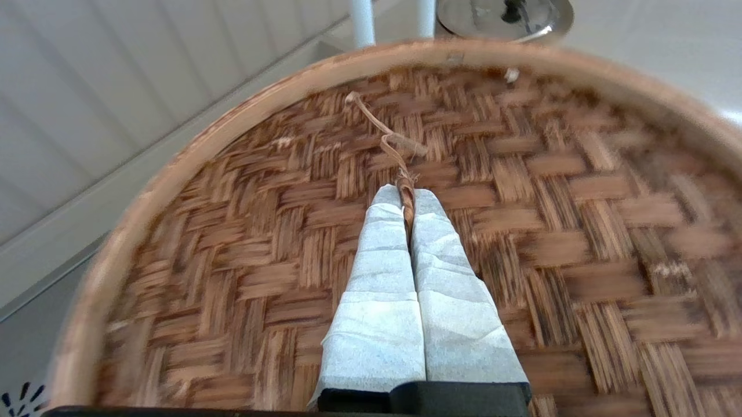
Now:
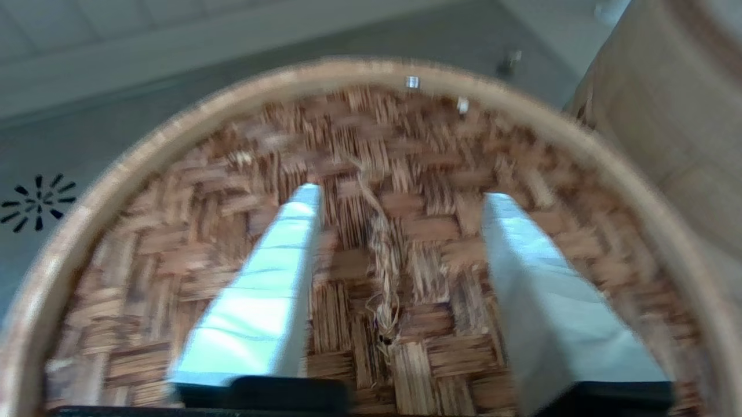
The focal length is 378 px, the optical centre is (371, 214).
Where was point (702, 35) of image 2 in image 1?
out of view
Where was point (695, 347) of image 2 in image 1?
out of view
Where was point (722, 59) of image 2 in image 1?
out of view
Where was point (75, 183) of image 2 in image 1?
out of view
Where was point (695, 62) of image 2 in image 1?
out of view
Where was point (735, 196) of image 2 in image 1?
out of view
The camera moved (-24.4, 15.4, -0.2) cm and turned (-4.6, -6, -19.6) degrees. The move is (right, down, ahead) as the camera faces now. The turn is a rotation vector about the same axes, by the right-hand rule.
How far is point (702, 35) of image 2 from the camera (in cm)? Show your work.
In image 1: out of view, so can't triangulate
Estimated depth ~ 17.3 cm
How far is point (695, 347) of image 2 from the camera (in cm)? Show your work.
In image 1: out of view, so can't triangulate
Estimated depth ~ 14.3 cm
